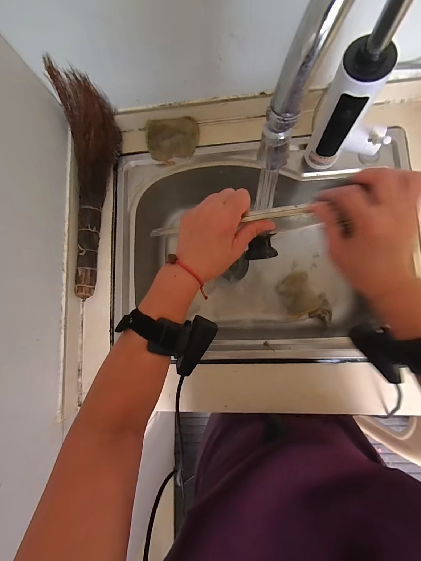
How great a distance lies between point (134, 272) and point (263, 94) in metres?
0.430

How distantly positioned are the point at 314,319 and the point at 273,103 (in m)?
0.534

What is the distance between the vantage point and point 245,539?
0.176 meters

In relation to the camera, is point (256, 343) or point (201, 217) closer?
point (201, 217)

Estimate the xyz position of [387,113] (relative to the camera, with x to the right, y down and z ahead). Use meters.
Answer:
(0.347, -0.329, 0.485)

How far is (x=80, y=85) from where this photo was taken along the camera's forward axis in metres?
0.445

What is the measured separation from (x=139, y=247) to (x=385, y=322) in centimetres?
45.1

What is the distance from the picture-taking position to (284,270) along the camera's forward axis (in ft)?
2.149

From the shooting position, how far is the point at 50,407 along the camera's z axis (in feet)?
1.356

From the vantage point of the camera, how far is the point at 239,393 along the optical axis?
0.451 m

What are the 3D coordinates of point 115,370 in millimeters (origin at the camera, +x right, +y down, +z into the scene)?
(-96, 91, 250)

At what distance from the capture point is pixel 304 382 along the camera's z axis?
1.483 ft

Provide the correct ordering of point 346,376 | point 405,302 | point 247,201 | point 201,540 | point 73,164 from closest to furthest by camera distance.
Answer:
1. point 201,540
2. point 405,302
3. point 247,201
4. point 346,376
5. point 73,164

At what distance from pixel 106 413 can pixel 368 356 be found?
29.1cm

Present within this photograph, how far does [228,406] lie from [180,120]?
0.565m

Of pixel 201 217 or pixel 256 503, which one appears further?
pixel 201 217

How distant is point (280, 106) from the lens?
174mm

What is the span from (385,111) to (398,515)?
0.626 metres

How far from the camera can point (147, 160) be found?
0.533 meters

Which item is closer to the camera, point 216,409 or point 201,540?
point 201,540

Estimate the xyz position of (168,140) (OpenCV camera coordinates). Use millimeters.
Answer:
(-85, -284, 503)

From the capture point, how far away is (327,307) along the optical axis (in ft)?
1.968

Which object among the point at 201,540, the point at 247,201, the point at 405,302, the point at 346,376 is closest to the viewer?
the point at 201,540
